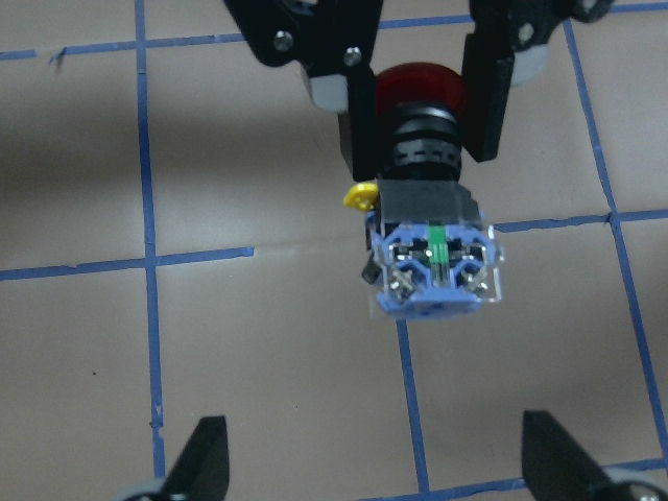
Question: What's the remaining forward stroke to the button near (433, 252) (cm)? Round it.
Answer: 2 cm

Question: How far is the button near (433, 252) laterally from where the fingertips are (cm)? Round it.
Answer: 2 cm to the right

Question: How much should the hand move up or down, in its own frame, to line up with the button near (433, 252) (cm)? Round it.
Answer: 6 cm up

